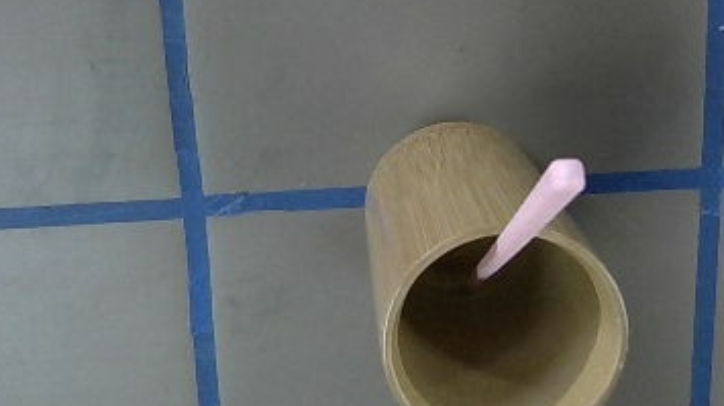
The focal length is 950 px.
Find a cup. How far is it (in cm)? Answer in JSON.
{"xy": [508, 360], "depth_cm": 36.6}
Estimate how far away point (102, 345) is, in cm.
44.3
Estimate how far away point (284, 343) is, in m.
0.447
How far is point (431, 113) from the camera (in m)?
0.423
